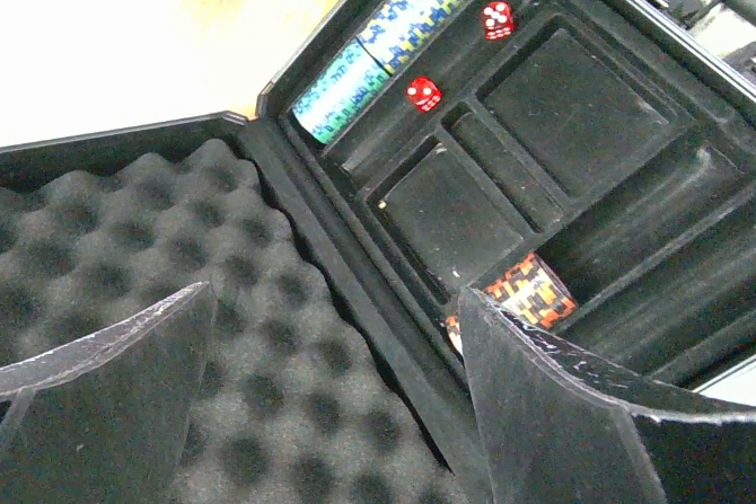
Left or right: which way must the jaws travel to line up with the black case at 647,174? Easy: right.
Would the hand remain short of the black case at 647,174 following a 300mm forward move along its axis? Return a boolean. false
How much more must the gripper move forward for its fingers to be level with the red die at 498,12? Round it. Close to 9in.
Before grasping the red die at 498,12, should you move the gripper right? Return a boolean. true
